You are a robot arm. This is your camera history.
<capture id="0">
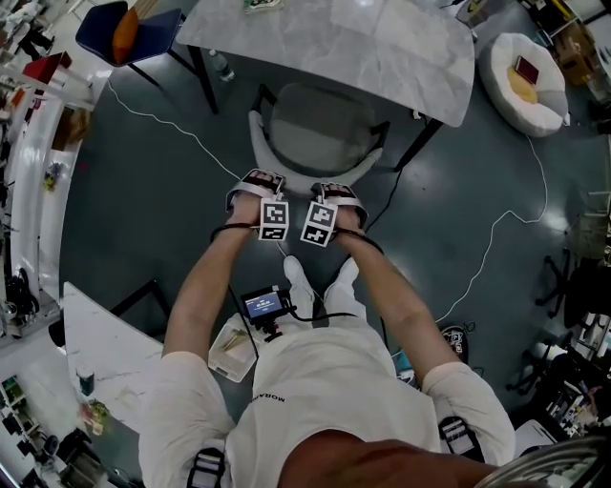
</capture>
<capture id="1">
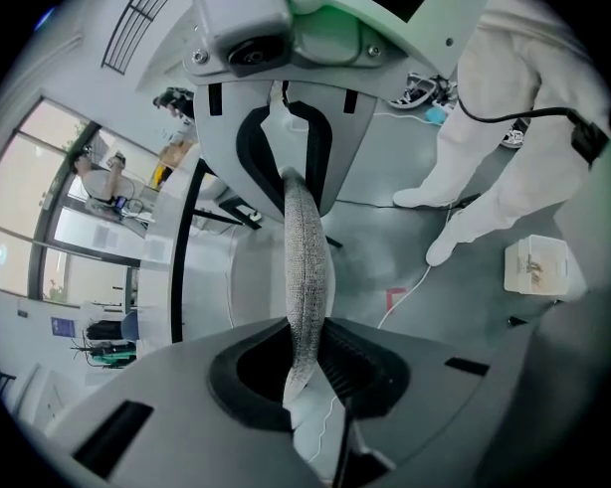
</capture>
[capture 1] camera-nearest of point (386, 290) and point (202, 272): Point (386, 290).
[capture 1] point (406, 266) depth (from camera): 691 mm.
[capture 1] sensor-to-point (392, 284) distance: 703 mm.
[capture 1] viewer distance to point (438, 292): 591 mm.
